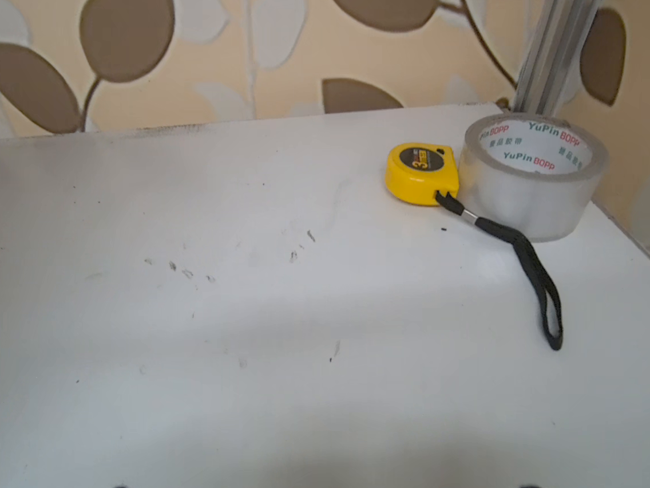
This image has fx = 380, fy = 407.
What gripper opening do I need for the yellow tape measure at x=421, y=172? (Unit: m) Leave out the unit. 0.053
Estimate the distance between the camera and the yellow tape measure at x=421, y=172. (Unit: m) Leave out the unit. 0.286
